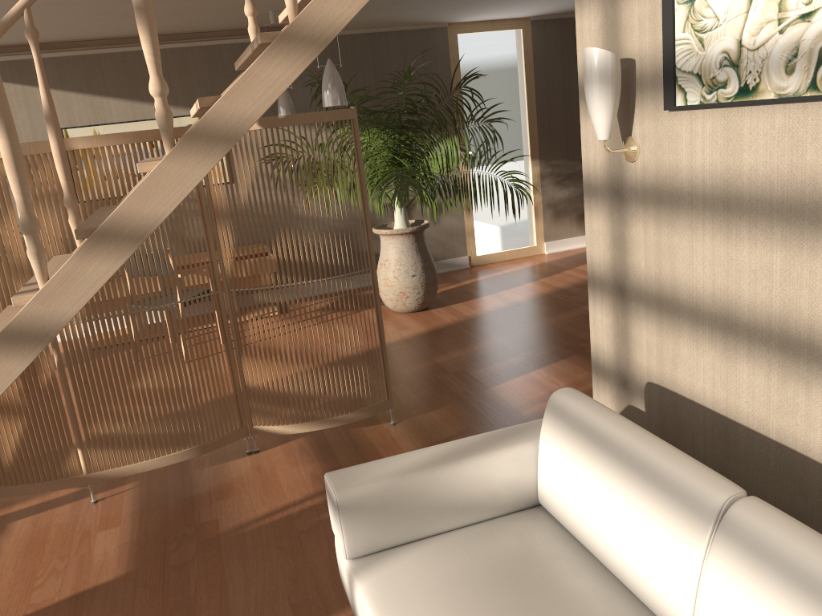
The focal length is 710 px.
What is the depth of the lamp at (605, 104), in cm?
217.8
